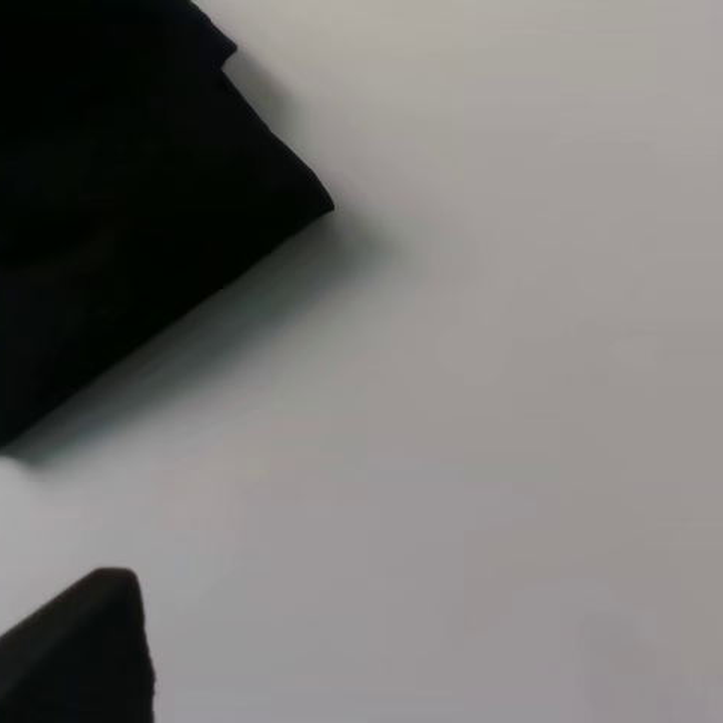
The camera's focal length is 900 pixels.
How far is the clothes seen at 103,195 displaced sideways from the gripper fingers? Measure in m.
left 0.129 m
If I want the jaws centered on the clothes seen at 103,195 vertically in the wrist view, how far up or down do I go? Measure in m.
up 0.008 m
Robot self-check: advance 0.1 m in gripper direction; still short of the clothes seen at 103,195?
yes
